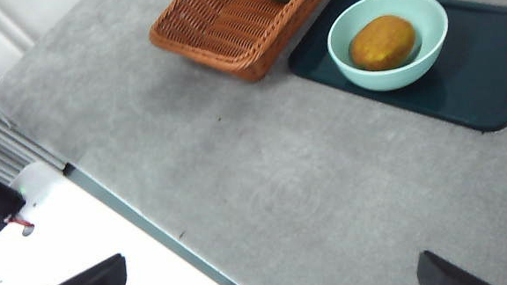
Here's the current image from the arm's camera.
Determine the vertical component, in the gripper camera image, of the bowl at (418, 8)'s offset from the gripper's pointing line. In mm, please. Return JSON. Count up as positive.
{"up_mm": 79}
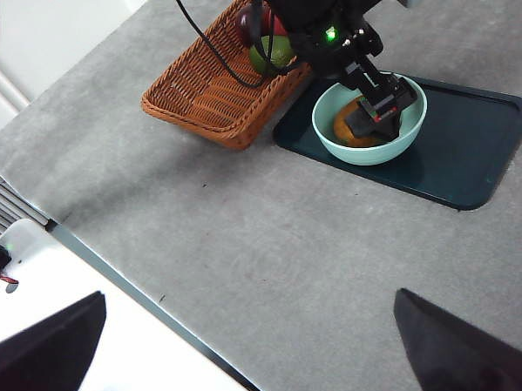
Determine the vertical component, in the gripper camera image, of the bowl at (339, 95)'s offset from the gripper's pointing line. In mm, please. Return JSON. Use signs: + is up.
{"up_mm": 27}
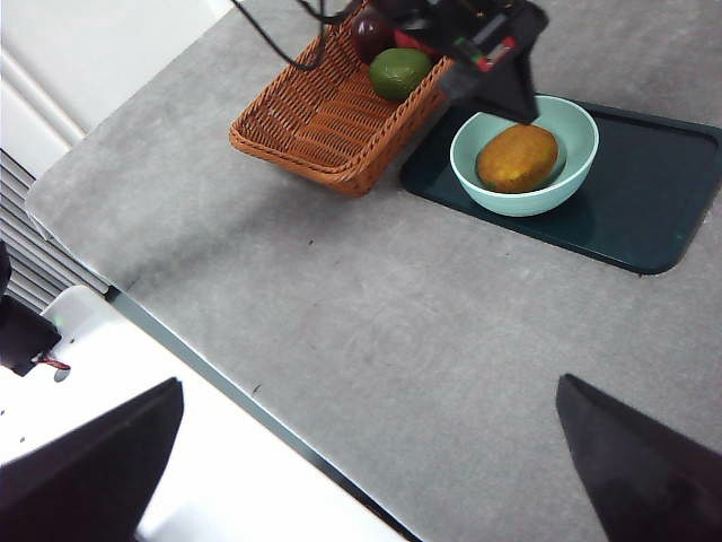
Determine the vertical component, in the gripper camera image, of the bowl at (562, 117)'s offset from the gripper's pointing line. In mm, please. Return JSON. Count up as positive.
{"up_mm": 33}
